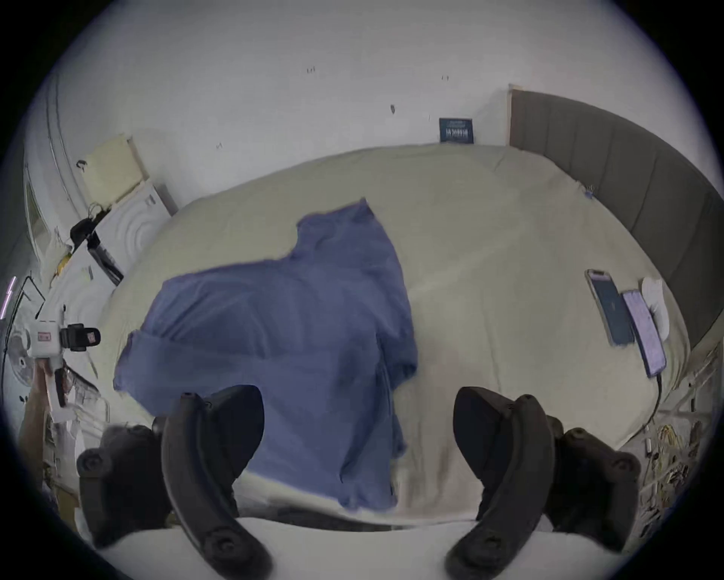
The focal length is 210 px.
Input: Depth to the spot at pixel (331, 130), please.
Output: I'd estimate 85.1 cm.
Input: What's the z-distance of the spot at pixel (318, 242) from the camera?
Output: Roughly 37.7 cm.
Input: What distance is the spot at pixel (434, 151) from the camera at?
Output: Estimated at 67.4 cm.
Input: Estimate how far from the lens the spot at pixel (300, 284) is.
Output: Roughly 32.3 cm.
